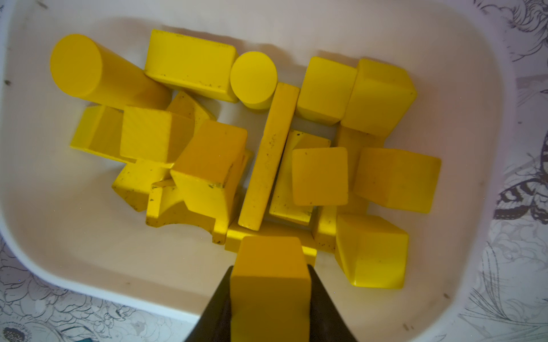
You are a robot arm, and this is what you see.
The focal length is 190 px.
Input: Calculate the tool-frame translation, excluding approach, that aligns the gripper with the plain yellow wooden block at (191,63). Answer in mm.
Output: Left: 51 mm, up: 88 mm.
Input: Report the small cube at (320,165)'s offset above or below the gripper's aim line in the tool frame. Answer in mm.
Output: Up: 42 mm.
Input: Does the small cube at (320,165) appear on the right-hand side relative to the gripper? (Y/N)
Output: Y.
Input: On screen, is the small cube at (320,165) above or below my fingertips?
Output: Above.
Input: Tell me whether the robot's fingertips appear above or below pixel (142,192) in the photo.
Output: Below.
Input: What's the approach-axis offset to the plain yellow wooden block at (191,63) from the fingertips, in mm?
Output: 75 mm.
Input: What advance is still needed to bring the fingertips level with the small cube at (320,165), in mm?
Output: 32 mm.
